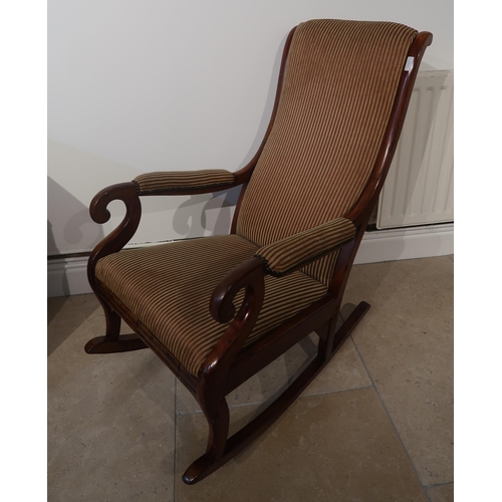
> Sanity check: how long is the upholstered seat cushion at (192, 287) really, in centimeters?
about 54.0 centimeters
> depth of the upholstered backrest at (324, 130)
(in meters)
about 1.775 meters
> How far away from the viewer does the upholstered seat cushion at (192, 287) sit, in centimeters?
about 162.8 centimeters
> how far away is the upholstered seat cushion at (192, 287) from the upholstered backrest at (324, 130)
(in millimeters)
about 536 millimeters
